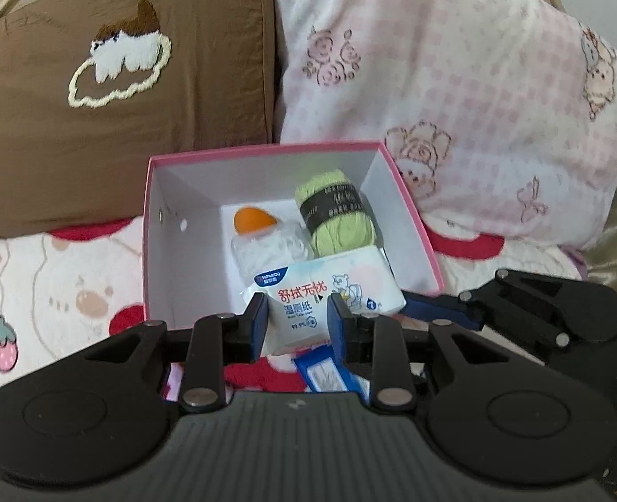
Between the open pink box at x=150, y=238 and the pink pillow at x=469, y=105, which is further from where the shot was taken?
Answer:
The pink pillow.
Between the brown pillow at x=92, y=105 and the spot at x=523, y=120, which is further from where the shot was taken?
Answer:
The spot at x=523, y=120.
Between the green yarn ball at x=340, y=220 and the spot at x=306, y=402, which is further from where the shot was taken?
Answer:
The green yarn ball at x=340, y=220.
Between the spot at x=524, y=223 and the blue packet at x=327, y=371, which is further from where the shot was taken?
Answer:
The spot at x=524, y=223.
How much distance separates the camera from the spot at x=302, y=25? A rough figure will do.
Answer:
Roughly 32 cm.
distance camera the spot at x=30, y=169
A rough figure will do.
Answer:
Roughly 31 cm.
